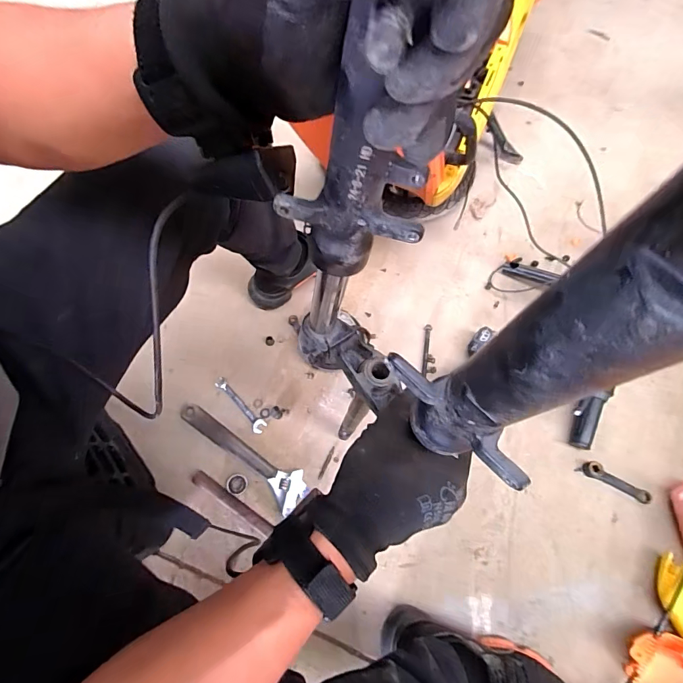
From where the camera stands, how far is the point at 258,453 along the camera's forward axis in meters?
0.690

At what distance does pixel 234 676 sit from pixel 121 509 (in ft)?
1.038

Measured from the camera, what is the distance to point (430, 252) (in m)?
0.914

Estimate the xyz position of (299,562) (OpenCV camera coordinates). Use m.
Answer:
(-0.025, 0.131, 0.231)

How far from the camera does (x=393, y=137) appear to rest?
163mm

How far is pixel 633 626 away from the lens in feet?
2.060

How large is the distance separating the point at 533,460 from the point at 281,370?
0.509m

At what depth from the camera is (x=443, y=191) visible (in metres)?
0.733

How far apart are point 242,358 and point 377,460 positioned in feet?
1.813

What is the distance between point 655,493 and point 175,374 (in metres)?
0.924

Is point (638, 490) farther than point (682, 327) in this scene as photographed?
Yes

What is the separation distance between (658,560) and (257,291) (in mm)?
862

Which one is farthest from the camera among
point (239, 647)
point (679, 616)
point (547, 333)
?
point (679, 616)

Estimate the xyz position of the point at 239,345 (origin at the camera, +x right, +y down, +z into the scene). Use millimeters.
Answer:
(-204, 7, 776)

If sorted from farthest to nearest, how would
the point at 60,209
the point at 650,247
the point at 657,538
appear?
the point at 657,538, the point at 60,209, the point at 650,247

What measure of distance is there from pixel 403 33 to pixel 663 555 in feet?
2.924

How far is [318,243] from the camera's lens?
0.253 metres

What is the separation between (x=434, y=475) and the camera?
25.5 cm

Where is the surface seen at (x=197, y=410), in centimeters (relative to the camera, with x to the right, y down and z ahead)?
(-26.4, 12.7, 71.5)

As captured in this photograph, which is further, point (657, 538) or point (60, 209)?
point (657, 538)

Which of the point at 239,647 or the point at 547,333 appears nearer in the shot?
the point at 547,333

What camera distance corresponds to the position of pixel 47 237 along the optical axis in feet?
1.146

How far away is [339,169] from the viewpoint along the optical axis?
7.86 inches
